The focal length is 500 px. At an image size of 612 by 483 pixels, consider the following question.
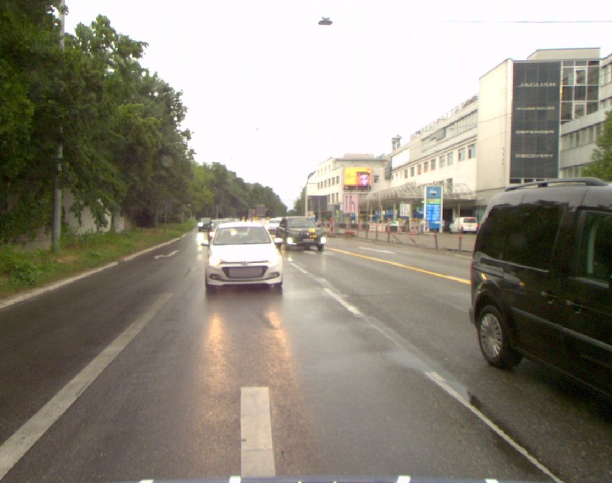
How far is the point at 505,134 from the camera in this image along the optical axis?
5808 centimetres

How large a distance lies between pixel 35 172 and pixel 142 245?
9427 millimetres

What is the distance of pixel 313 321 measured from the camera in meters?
8.15

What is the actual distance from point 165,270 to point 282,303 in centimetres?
733

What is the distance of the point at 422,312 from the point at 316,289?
319cm

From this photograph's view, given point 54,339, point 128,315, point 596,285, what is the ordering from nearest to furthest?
point 596,285 < point 54,339 < point 128,315

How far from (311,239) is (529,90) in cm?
4378

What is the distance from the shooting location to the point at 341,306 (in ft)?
31.1

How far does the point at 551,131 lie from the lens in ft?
188

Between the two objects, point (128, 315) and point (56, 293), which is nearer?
point (128, 315)

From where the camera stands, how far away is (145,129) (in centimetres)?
2710

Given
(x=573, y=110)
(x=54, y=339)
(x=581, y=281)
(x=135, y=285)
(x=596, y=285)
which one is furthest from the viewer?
(x=573, y=110)

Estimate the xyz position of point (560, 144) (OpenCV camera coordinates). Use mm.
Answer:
(26265, -10461, 57328)

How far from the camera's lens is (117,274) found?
1498 centimetres

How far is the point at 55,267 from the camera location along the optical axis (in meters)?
13.7

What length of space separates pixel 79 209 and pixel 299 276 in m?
14.2

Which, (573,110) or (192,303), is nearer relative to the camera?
(192,303)

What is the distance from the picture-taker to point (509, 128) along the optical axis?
2253 inches

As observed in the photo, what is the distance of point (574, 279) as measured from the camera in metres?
3.97

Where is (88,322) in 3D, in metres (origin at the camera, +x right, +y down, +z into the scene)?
(-3.79, 1.40, 8.22)

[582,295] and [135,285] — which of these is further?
[135,285]

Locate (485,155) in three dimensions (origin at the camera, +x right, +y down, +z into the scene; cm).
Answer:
(2078, -1040, 6315)

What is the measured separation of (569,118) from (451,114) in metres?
21.7
